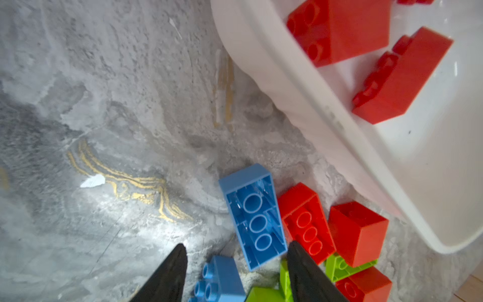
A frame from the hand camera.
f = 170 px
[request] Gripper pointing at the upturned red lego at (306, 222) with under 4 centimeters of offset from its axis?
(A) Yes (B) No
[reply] (B)
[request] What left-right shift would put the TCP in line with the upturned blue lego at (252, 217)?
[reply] right: 1.2 centimeters
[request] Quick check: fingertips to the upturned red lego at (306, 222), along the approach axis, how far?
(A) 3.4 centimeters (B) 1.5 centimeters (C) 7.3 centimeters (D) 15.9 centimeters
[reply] (A)
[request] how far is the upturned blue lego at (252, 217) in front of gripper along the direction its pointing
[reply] 2.2 centimeters
